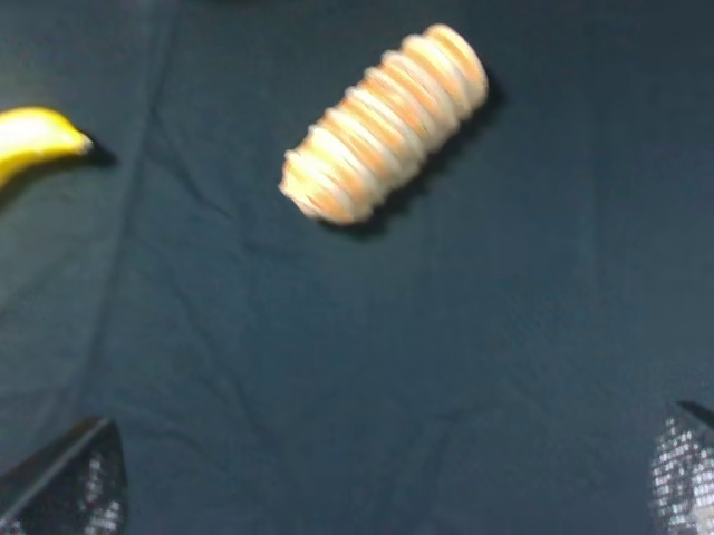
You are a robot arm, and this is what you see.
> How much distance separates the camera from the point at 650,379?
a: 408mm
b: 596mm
a
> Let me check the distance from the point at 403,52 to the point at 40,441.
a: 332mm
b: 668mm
a
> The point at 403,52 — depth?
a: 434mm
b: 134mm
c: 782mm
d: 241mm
a
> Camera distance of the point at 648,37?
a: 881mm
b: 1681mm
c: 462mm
c
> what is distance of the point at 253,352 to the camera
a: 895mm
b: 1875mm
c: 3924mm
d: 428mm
d
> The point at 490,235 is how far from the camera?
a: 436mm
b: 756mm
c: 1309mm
a
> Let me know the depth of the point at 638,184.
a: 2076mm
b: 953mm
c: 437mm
c
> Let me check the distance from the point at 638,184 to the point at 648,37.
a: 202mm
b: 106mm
b
